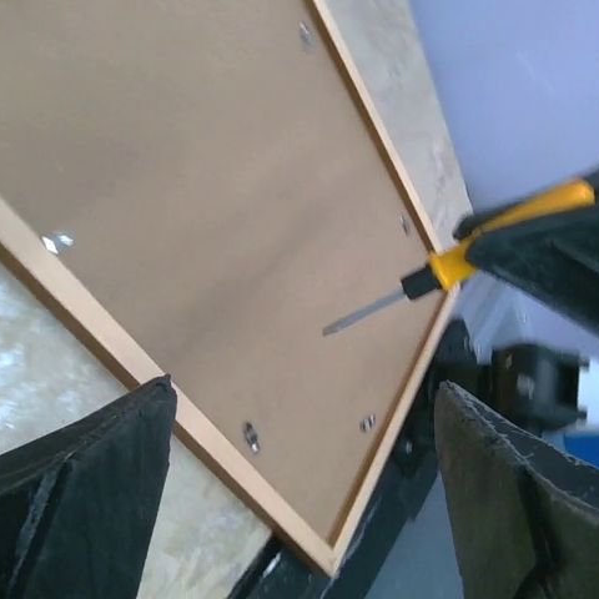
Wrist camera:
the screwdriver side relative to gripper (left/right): right
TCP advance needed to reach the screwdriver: 8.0 centimetres
